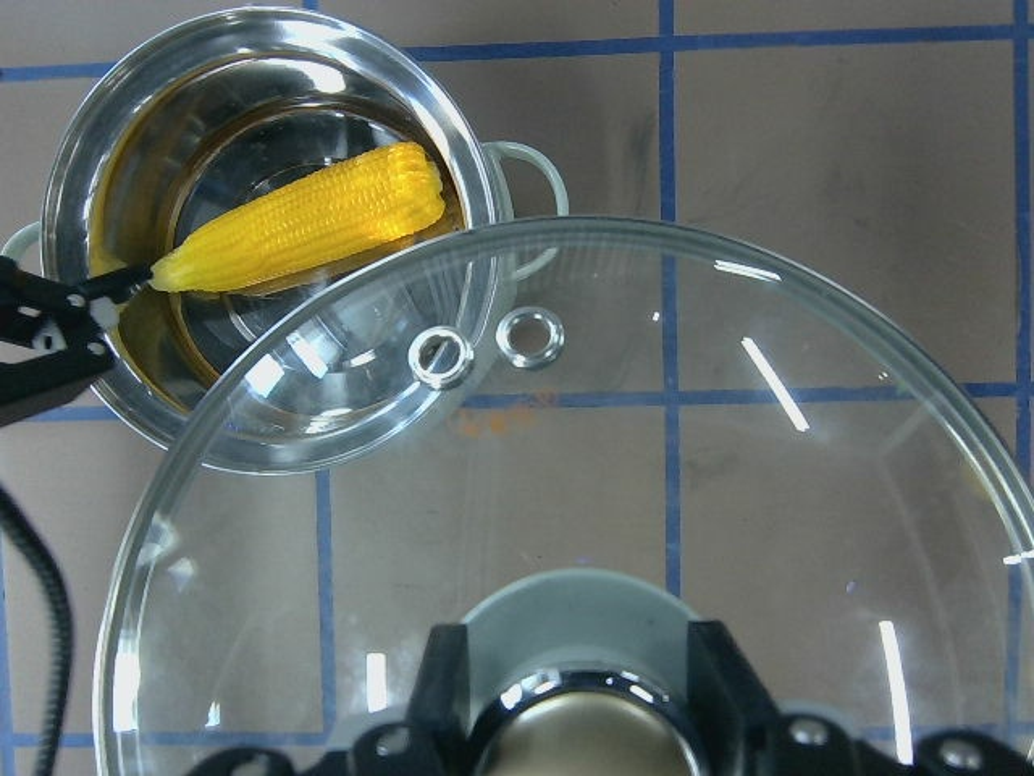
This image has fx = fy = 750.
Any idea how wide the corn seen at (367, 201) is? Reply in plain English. The width across the corn seen at (367, 201) works out to 0.047m.
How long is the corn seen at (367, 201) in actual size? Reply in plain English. The longest side of the corn seen at (367, 201) is approximately 0.169m.
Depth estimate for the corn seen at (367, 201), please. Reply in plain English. The range from the camera to the corn seen at (367, 201) is 0.418m.
